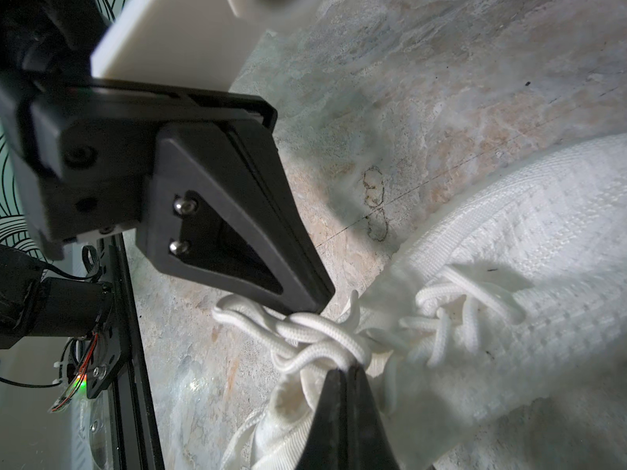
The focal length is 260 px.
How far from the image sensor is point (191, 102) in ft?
0.382

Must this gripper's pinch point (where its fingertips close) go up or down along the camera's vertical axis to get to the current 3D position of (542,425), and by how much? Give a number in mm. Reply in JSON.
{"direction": "down", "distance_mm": 29}

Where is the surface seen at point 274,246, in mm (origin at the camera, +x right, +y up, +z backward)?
(-14, -4, -105)

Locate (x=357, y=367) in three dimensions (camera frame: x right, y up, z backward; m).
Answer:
(0.016, -0.043, -0.092)

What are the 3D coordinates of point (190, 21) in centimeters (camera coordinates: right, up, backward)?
(-4.4, 7.2, -10.0)

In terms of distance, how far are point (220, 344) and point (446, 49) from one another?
29.7 centimetres

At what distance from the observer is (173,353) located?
0.924 feet

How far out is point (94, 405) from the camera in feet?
1.075

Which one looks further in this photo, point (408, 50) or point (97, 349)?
point (97, 349)

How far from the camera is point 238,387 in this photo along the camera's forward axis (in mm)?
218

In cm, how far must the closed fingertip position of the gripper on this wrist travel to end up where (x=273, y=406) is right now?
4.3

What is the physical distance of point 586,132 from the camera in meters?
0.126

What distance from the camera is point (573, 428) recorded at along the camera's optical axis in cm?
10.1

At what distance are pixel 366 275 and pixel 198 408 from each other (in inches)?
7.24

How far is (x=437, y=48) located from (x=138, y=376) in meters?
0.409

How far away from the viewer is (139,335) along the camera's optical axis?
1.089 feet

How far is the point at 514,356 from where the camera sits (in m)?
0.086

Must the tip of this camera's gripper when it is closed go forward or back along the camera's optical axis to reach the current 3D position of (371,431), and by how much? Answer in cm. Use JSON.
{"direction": "back", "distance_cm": 3.0}

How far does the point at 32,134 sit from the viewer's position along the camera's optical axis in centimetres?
9.1

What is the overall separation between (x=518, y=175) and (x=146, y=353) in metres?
0.368

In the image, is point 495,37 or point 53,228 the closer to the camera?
point 53,228

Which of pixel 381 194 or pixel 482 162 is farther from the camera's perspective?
pixel 381 194

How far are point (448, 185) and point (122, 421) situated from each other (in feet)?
1.223

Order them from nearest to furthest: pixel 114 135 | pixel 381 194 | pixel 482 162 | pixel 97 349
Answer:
1. pixel 114 135
2. pixel 482 162
3. pixel 381 194
4. pixel 97 349

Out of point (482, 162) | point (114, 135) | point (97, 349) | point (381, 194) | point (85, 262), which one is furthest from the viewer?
point (85, 262)

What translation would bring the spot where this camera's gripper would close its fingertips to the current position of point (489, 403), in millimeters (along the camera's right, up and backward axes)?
(50, -5, 9)

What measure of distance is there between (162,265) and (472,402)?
136mm
